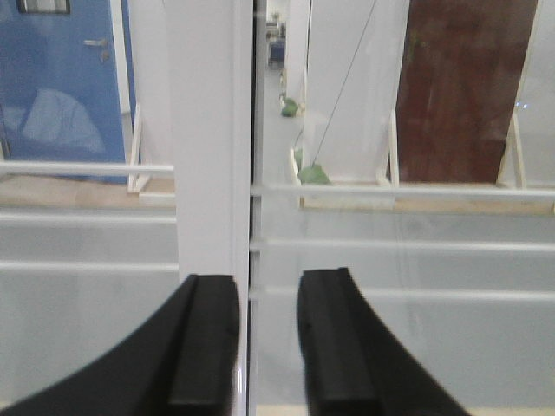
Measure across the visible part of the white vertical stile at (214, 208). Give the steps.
True size ≈ 7.9 cm
Opposite edges: (176, 208), (249, 208)
Size in the image = 249 - 176 = 73 px
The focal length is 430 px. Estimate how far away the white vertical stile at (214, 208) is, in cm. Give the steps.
Distance = focal length * true size / size in the image = 430 * 7.9 / 73 = 46.5 cm
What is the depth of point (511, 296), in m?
0.53
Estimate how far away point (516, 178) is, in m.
0.48
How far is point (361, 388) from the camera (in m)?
0.07
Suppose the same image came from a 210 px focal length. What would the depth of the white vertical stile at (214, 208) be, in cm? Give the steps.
Distance = focal length * true size / size in the image = 210 * 7.9 / 73 = 22.7 cm
